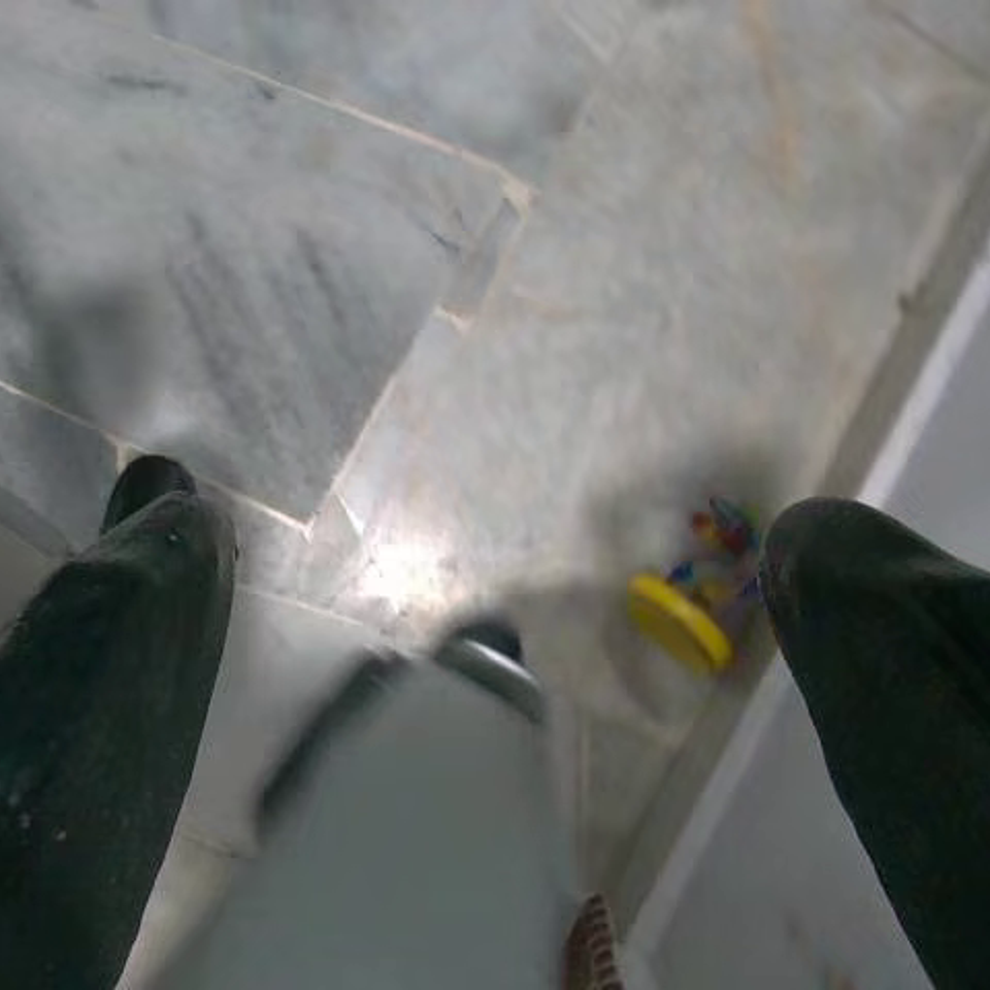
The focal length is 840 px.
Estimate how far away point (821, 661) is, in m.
0.088
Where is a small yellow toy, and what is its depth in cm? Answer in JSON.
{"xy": [685, 609], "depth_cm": 55.7}
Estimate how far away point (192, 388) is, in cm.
65.5
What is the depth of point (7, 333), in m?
0.669
